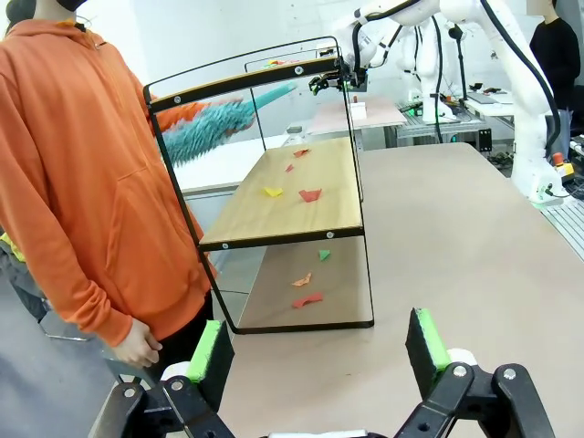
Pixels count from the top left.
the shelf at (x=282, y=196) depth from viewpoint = 473 mm.
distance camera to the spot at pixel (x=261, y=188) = 518 mm.
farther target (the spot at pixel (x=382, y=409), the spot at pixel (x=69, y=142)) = The spot at pixel (x=69, y=142).
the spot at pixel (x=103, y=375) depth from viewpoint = 1488 mm.
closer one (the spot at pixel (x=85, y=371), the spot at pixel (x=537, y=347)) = The spot at pixel (x=537, y=347).
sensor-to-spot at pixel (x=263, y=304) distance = 520 mm.
